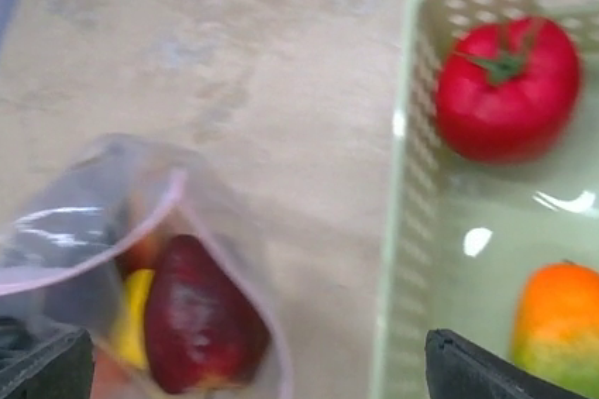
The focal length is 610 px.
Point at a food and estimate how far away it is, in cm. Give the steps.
Location: (510, 81)
Opposite edges: (436, 91), (579, 91)
Size in pixels = 579 - 436 = 143 px
Real size ≈ 7.3 cm
Distance = focal length · real size / size in pixels = 610 · 7.3 / 143 = 31.1 cm
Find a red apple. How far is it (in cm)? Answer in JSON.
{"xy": [207, 337], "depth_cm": 30.4}
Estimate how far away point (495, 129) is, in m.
0.322
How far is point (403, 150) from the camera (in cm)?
32.4
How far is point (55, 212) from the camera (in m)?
0.225
